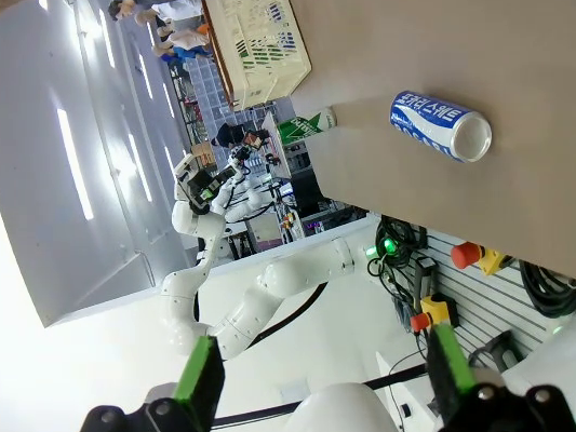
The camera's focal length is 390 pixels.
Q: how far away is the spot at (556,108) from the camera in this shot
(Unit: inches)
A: Somewhere near 10.3 inches.
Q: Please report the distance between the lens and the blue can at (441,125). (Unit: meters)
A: About 0.341 meters from the camera.
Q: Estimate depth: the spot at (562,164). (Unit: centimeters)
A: About 27.3 centimeters.
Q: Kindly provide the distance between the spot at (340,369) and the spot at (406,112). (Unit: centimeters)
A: approx 146.0 centimeters
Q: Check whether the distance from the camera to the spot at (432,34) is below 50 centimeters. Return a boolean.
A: True
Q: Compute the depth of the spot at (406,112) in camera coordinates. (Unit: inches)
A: The spot at (406,112) sits about 15.2 inches away.
